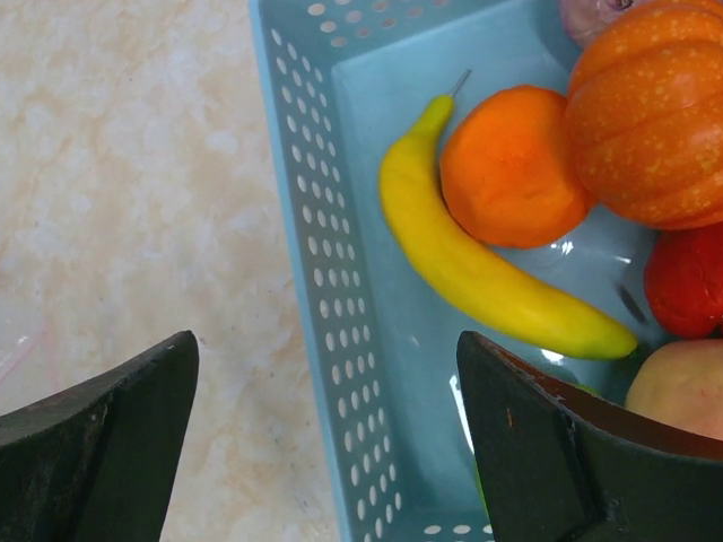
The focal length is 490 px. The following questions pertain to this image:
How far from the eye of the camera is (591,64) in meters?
0.18

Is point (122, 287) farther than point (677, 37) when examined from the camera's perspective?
Yes

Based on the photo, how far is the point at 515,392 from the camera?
0.10 m

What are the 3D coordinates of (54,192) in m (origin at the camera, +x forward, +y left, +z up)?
(0.369, 0.240, 0.061)

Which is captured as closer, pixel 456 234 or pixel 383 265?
pixel 456 234

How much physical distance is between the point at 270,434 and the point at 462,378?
0.20 m

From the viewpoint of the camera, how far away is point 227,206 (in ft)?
1.05

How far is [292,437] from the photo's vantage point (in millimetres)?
301

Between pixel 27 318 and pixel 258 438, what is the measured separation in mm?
221

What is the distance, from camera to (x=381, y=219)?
0.29 m

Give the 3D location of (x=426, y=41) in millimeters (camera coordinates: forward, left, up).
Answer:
(282, -37, 132)

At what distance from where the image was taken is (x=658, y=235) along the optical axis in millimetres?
243

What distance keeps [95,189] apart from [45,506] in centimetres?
34.2

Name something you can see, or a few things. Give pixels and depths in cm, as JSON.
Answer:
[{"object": "small pumpkin", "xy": [686, 114], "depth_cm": 15.5}, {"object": "banana", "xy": [477, 276], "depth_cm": 23.2}]

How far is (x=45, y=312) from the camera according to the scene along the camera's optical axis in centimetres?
36.8

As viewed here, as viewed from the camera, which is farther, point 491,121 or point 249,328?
point 249,328

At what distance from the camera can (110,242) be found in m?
0.35

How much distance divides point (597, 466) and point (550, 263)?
0.20 m
